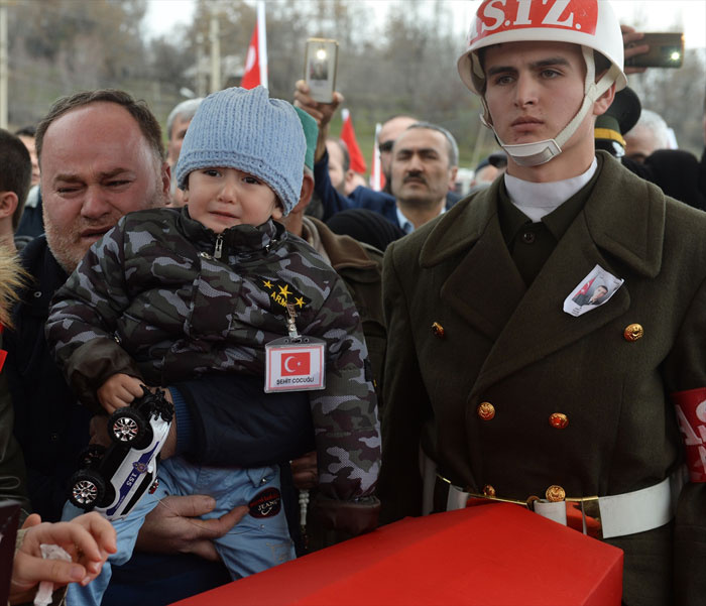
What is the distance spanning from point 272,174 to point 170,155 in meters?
2.88

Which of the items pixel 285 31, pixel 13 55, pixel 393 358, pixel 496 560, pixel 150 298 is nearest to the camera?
pixel 496 560

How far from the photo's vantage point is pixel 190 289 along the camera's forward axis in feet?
6.95

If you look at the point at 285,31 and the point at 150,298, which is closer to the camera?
the point at 150,298

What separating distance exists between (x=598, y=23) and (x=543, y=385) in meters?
1.07

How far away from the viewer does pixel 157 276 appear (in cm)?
212

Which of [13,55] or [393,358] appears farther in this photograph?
[13,55]

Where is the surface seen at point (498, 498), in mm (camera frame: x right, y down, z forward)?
(427, 573, 2422)

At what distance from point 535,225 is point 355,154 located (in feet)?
31.7

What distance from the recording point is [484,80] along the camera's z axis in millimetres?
2678

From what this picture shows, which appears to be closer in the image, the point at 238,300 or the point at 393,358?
the point at 238,300

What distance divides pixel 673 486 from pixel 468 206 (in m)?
1.08

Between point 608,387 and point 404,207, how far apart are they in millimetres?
4130

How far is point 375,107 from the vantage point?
155 feet

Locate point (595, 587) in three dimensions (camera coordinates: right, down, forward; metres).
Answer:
(0.49, 0.58, 1.69)

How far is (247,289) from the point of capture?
216cm

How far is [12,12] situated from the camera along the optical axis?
4528 cm

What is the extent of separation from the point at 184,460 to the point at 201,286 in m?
0.48

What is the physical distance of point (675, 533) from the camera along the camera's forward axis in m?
2.30

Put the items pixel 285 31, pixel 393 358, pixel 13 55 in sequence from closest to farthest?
1. pixel 393 358
2. pixel 13 55
3. pixel 285 31

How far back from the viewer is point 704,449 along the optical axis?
2.25 metres

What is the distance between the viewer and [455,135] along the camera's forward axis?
135 ft

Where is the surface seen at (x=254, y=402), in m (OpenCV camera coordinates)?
(-0.26, 0.27, 2.20)
